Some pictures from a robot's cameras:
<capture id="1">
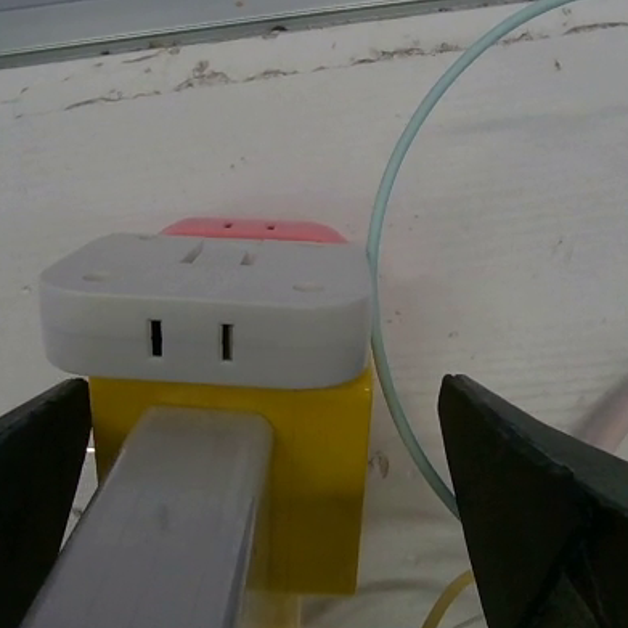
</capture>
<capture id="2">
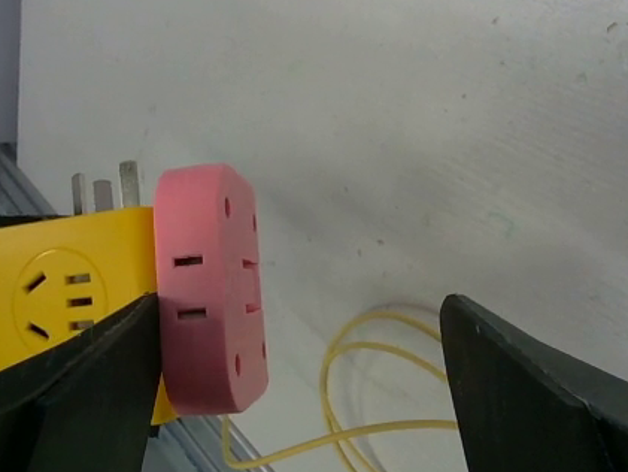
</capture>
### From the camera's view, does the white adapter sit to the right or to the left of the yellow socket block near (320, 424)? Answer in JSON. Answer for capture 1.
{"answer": "left"}

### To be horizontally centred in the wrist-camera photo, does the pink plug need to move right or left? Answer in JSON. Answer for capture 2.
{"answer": "right"}

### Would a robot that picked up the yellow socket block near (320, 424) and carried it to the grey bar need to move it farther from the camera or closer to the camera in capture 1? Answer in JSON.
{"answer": "farther"}

